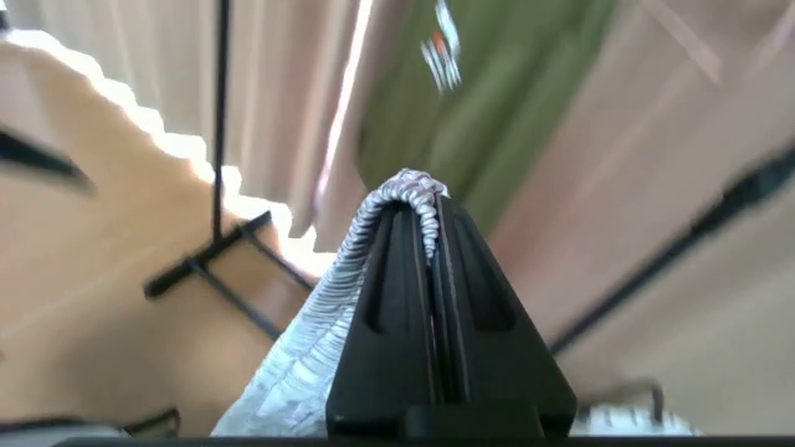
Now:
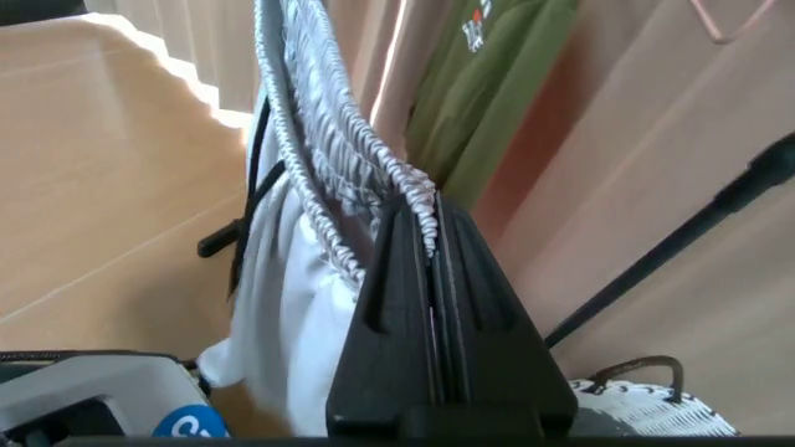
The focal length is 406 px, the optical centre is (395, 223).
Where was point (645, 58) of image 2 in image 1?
[606, 83]
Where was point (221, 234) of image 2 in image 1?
[169, 270]
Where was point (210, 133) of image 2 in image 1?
[154, 163]
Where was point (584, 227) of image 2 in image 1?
[552, 248]
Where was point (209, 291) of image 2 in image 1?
[158, 336]
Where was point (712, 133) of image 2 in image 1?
[672, 155]
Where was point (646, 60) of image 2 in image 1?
[608, 85]
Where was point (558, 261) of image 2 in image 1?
[527, 282]
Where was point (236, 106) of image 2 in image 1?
[183, 131]
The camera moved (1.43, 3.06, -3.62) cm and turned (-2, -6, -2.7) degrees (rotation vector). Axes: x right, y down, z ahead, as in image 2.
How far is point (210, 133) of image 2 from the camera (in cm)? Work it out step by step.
Match in image 1: (154, 163)
Lens distortion: small
With the camera's turn undone = (154, 163) rotated by (2, 6, 2.7) degrees = (210, 142)
Disparity in y = 142 - 133 = 9 px, too small to triangulate
Depth by eye ≈ 122.8 cm
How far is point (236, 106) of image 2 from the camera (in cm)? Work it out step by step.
Match in image 1: (183, 131)
Lens distortion: small
With the camera's turn undone = (183, 131) rotated by (2, 6, 2.7) degrees = (238, 112)
Disparity in y = 112 - 106 = 6 px, too small to triangulate
Depth by eye ≈ 120.9 cm
